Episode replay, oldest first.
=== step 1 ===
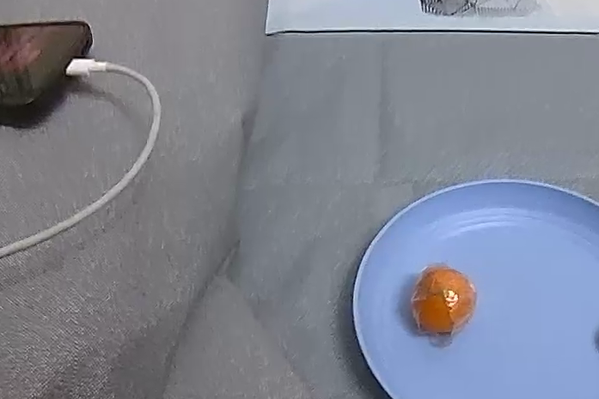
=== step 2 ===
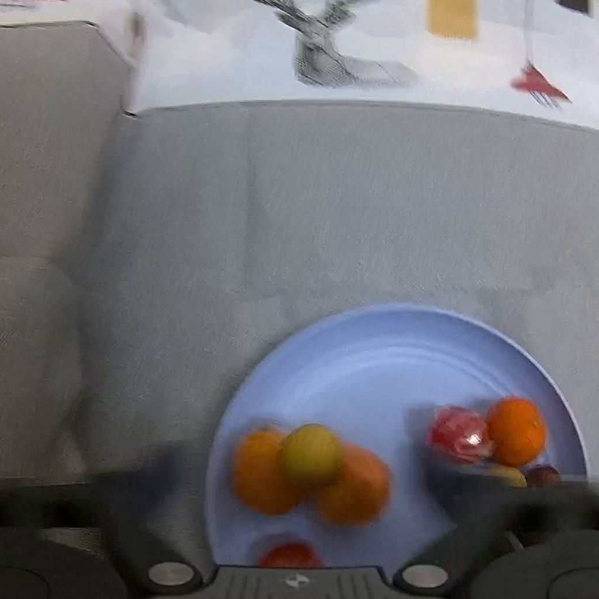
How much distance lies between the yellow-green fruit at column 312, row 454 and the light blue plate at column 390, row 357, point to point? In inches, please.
3.3 in or so.
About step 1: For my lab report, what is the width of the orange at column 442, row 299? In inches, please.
It's about 1.5 in across.
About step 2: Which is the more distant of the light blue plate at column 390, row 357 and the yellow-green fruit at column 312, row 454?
The light blue plate, by depth.
